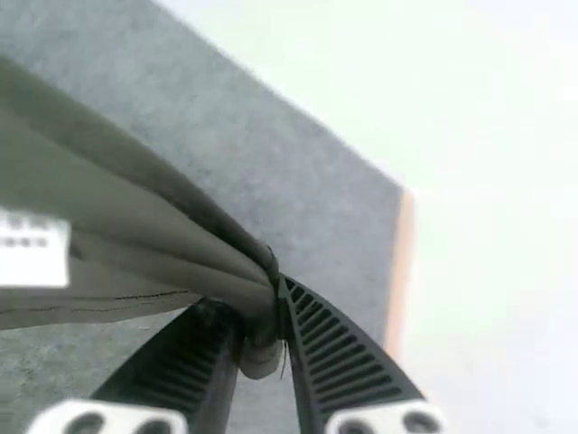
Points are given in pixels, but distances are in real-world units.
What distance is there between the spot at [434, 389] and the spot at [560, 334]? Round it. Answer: 6 inches
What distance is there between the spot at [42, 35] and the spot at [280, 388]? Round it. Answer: 15 inches
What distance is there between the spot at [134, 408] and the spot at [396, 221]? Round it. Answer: 22 inches
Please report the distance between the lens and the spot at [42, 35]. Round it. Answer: 14 inches
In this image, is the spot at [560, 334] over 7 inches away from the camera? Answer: yes
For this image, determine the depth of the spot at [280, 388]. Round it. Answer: 16 inches
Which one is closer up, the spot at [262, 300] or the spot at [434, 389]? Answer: the spot at [262, 300]
